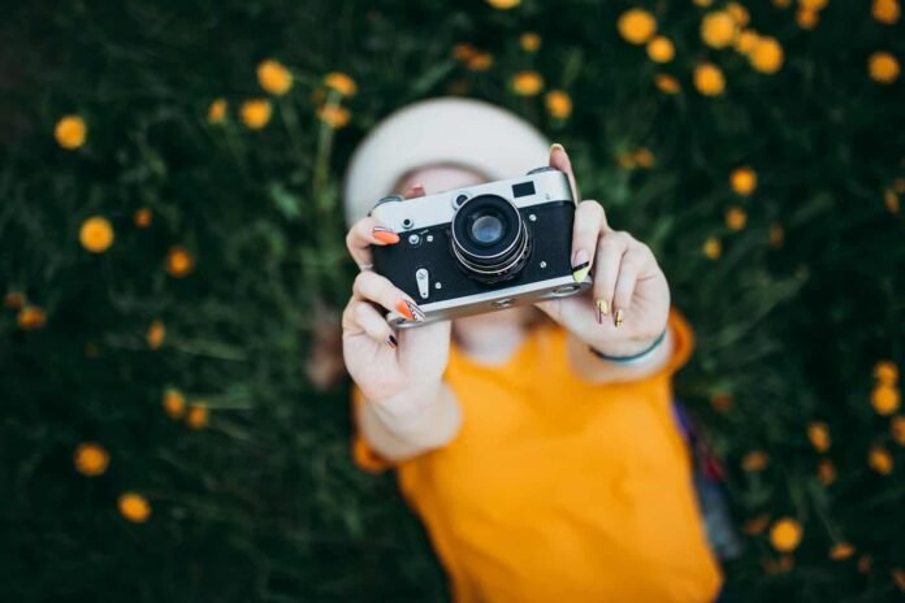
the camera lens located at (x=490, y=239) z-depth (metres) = 0.703
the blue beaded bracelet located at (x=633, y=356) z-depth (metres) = 0.837
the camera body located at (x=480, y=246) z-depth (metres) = 0.701
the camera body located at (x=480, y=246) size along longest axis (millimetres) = 135
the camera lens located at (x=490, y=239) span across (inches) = 2.0
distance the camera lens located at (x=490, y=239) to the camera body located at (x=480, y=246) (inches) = 0.3
